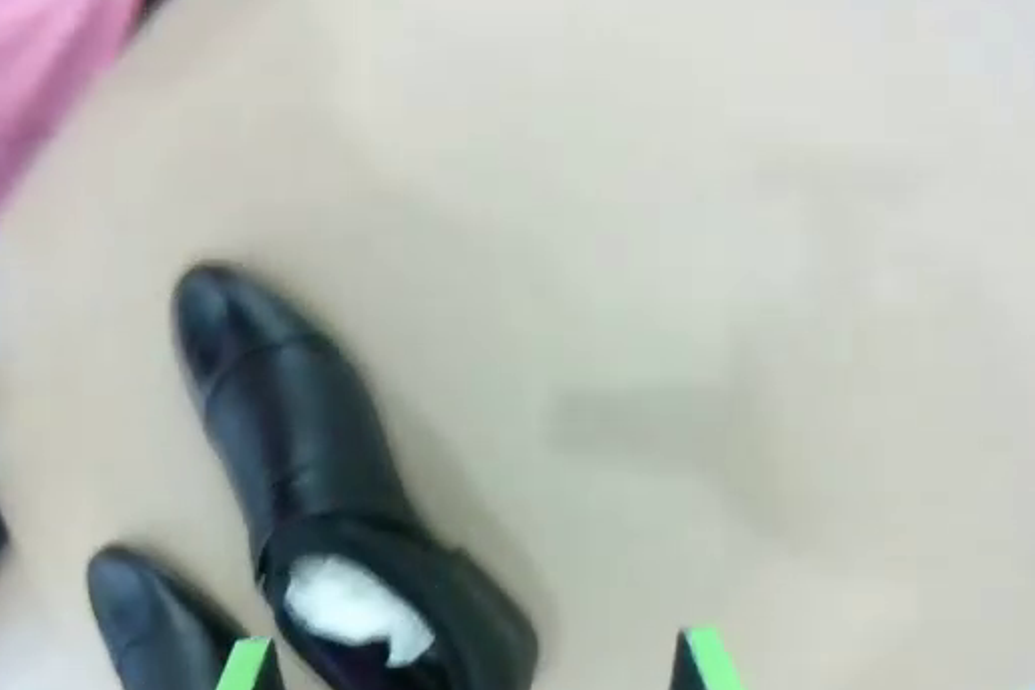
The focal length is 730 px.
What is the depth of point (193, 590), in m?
0.420
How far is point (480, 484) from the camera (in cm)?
35.4
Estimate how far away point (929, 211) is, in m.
0.269
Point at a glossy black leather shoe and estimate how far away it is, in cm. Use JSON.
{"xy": [287, 408], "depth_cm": 31.8}
